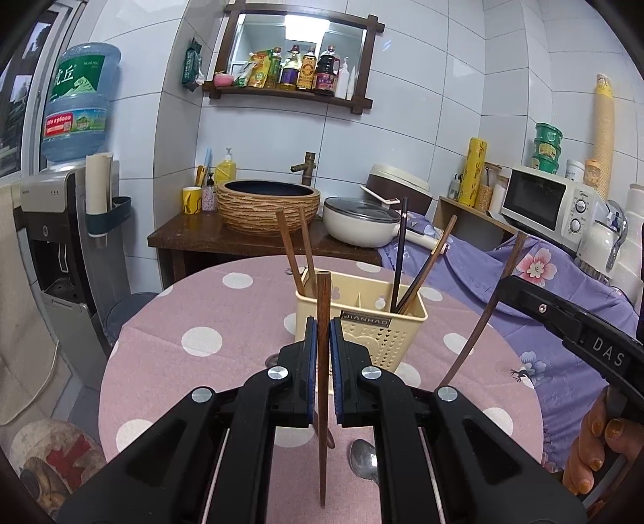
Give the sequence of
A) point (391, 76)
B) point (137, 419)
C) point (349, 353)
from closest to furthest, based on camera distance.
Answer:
point (349, 353) < point (137, 419) < point (391, 76)

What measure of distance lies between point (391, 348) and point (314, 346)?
7.72 inches

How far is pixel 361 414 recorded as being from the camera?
0.213ft

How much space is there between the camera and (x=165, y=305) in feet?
1.34

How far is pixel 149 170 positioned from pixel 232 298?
57.2cm

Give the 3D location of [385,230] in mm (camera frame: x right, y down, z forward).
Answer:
(211, -99, 801)

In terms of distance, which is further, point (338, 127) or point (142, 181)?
point (338, 127)

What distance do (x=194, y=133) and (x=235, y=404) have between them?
1195 mm

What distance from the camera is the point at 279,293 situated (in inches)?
20.76

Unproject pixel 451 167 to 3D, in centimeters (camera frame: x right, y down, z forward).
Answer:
(73.1, -52.5, 119.2)

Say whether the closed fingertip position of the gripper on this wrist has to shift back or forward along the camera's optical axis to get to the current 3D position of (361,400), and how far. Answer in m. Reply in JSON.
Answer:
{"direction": "back", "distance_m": 0.062}

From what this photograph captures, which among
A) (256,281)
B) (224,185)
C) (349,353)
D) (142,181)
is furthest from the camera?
(224,185)

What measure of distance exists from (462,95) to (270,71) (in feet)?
3.41

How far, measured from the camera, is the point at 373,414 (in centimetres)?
6.5

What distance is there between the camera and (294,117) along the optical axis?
1001mm

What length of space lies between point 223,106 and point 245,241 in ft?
2.32

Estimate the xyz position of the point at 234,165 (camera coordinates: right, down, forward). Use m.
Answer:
(-0.397, -0.432, 1.019)

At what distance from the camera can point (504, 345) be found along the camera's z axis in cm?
43.4

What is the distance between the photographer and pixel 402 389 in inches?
2.70

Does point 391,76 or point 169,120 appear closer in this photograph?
point 169,120

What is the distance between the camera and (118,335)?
22.43 inches

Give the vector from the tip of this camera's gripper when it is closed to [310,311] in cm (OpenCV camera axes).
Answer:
(-1.2, 1.9, 12.3)

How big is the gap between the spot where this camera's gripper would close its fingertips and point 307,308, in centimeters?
12.3

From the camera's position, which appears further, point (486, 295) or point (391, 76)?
point (391, 76)

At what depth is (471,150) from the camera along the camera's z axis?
39.68 inches

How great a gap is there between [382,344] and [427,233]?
659mm

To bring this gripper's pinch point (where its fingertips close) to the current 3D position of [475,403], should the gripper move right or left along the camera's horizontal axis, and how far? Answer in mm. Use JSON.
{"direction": "right", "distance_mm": 251}
